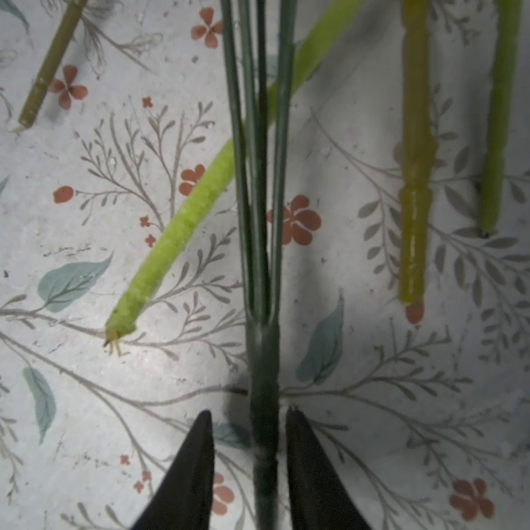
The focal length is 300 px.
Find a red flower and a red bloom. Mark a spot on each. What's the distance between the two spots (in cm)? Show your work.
Red flower: at (300, 219), depth: about 10.1 cm
Red bloom: at (475, 505), depth: about 9.9 cm
Difference across the image: about 10.6 cm
Depth difference = 10.1 - 9.9 = 0.2 cm
Distance = sqrt(difference across the image^2 + depth difference^2) = sqrt(10.6^2 + 0.2^2) = 10.6 cm
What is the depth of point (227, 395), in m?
0.106
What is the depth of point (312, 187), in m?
0.100
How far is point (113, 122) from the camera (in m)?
0.106
